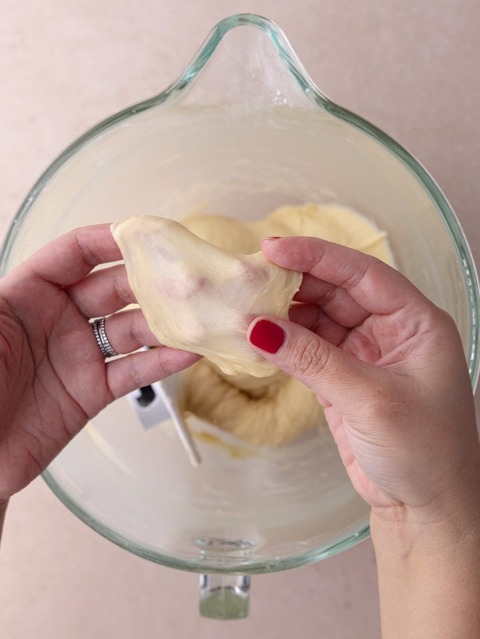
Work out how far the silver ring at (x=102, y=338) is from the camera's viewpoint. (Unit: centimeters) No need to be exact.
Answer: 38cm
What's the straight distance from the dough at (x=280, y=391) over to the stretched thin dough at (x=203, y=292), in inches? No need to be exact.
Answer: 5in
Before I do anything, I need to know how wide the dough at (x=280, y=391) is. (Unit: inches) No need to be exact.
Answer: 5in
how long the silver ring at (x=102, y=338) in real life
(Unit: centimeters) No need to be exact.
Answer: 2cm
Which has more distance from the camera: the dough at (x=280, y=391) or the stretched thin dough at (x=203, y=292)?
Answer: The dough
